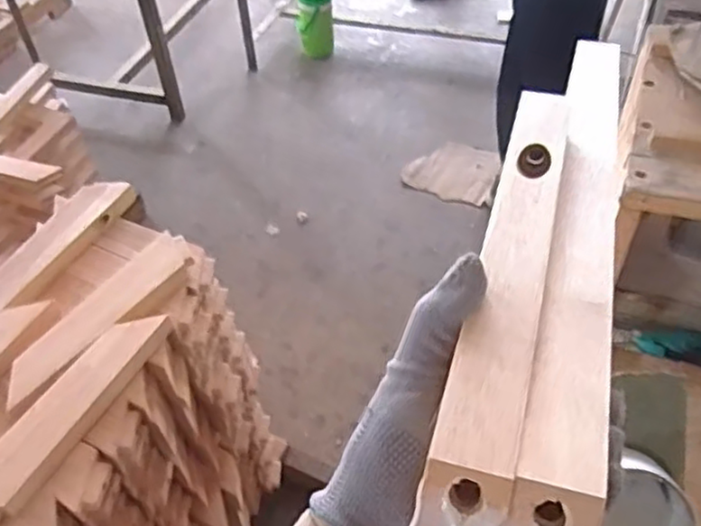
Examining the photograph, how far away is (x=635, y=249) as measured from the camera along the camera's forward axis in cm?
88.4

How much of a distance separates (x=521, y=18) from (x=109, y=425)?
128.8 centimetres

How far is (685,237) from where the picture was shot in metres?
1.790

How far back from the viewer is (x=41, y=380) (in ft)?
2.601

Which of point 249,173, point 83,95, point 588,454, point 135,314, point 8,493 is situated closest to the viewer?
point 588,454

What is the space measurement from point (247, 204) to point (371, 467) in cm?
194.8

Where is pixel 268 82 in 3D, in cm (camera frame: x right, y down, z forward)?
(-33.2, -72.2, 280.2)

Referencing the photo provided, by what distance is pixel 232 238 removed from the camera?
2.054 meters

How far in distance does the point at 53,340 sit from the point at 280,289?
3.359 ft

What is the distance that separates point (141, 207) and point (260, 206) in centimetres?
36.2

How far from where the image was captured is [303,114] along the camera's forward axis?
263.6 cm

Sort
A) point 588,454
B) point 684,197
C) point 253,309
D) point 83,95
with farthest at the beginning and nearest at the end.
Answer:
point 83,95, point 253,309, point 684,197, point 588,454

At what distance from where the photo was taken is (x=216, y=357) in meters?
0.988

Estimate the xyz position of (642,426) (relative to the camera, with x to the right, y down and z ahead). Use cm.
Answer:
(20.6, 11.6, 48.8)

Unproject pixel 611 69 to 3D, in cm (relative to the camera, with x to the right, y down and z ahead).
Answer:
(17.9, -13.3, 48.8)

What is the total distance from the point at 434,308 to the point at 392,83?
2.576 m

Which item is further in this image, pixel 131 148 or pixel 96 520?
pixel 131 148

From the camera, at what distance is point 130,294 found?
2.852ft

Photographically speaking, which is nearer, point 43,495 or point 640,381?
point 640,381

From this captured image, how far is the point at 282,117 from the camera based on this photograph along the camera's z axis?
8.567 feet

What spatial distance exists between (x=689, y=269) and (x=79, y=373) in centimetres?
74.5

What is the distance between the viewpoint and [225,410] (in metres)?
0.993

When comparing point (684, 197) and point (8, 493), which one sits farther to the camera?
point (8, 493)
